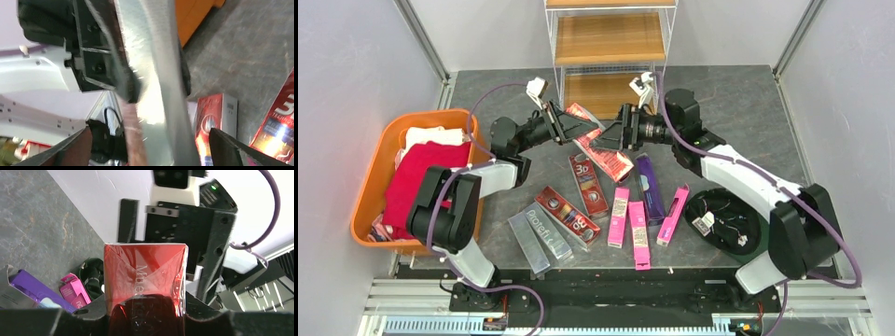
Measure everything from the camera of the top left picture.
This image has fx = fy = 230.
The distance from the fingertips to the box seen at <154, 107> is 1.5 inches.
